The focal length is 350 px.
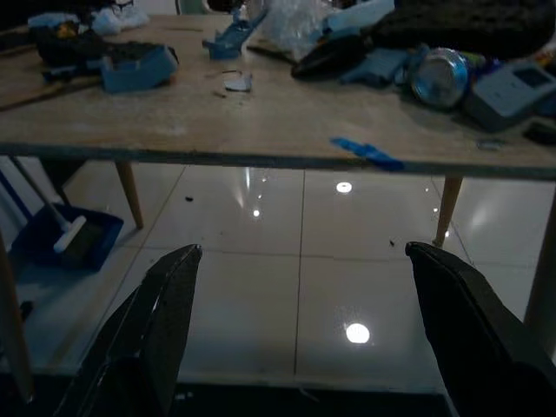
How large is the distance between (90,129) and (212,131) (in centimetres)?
14.4

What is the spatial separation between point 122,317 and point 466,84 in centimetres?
40.6

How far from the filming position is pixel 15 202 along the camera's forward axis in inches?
46.93

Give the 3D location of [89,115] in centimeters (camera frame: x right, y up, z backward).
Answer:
(-23.6, 11.0, -44.4)

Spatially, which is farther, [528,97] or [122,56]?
[122,56]

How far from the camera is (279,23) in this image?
0.57 m

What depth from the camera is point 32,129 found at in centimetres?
41.3

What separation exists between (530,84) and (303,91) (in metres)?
0.25

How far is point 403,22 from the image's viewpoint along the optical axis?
481mm

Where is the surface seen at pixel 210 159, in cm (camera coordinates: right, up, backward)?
(-6.8, 4.4, -35.7)

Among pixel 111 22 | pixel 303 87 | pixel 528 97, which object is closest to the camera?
pixel 528 97

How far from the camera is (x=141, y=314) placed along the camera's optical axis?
0.07m

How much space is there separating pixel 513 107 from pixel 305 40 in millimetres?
331

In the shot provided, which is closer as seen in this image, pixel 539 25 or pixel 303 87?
pixel 539 25

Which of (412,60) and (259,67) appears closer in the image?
(412,60)

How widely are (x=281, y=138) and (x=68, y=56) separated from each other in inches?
16.06

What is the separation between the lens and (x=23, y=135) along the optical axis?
401 mm

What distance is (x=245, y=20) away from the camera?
624mm

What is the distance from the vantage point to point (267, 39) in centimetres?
59.5

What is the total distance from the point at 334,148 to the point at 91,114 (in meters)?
0.31

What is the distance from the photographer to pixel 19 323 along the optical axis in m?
0.77

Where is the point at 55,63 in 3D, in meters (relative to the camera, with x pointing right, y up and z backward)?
(-0.364, 0.226, -0.578)

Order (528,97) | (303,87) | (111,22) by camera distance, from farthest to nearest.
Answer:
(111,22), (303,87), (528,97)
